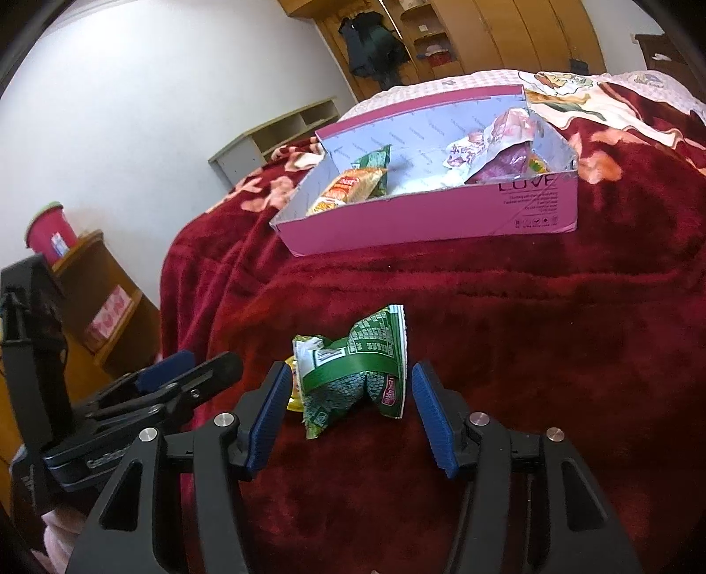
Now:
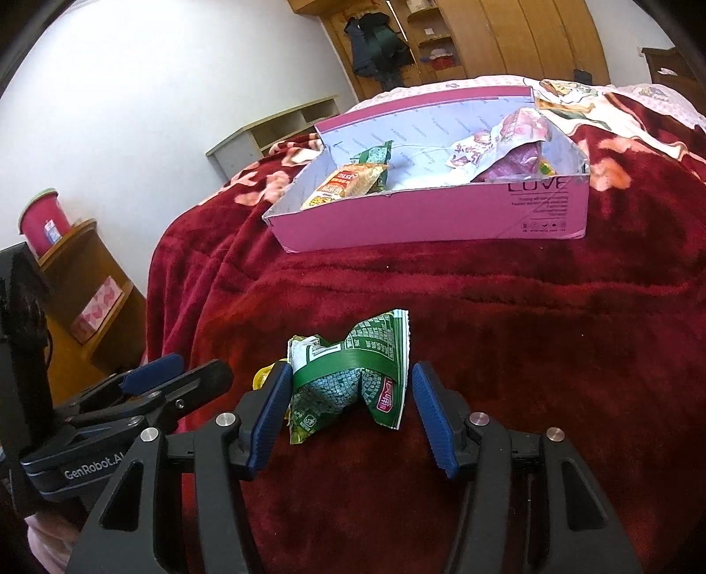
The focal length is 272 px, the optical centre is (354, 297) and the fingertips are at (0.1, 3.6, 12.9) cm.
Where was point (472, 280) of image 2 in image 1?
[467, 276]
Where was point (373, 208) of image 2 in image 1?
[374, 212]
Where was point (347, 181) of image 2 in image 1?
[349, 187]
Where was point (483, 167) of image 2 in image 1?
[476, 168]
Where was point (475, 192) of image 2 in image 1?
[469, 193]
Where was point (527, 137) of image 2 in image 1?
[515, 139]
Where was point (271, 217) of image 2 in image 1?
[278, 224]
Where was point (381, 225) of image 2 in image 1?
[383, 228]
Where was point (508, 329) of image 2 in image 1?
[501, 321]
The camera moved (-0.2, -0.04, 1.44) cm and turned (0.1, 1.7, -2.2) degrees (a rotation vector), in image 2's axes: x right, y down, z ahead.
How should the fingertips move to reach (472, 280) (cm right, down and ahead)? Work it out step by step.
Match in image 1: (467, 276)
Lens distortion: small
Corrected for the turn = (467, 276) rotated by (-0.1, -1.7, 2.2) degrees = (458, 281)
Parallax in x = 458 - 472 = -14 px
Pixels from centre = 458 - 354 = 104 px
Depth = (focal length * move right - pixels from centre * move ahead) / parallax = (272 * (-0.2) - 104 * 1.44) / (-14) = (-54.4 - 149.76) / (-14) = -204.16 / (-14) = 14.6 cm
Right of the camera: about 6.8 cm
Down from the camera: about -1.0 cm
Offset = (right, down, depth) - fingertips = (6.8, -1.0, 14.6) - (0.1, 3.6, 12.9) = (6.7, -4.6, 1.7) cm
Between the fingers? no
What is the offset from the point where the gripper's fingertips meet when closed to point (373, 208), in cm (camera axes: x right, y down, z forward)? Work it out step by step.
Match in image 1: (374, 212)
Lens distortion: small
Corrected for the turn = (374, 212) rotated by (-0.1, -1.7, 2.2) degrees = (369, 213)
Parallax in y = 213 - 208 = 5 px, too small to triangulate
Depth: about 19.1 cm
Right of the camera: about 1.4 cm
Down from the camera: about -6.5 cm
Offset = (right, down, depth) - fingertips = (1.4, -6.5, 19.1) - (0.1, 3.6, 12.9) = (1.3, -10.1, 6.2) cm
Between the fingers? no
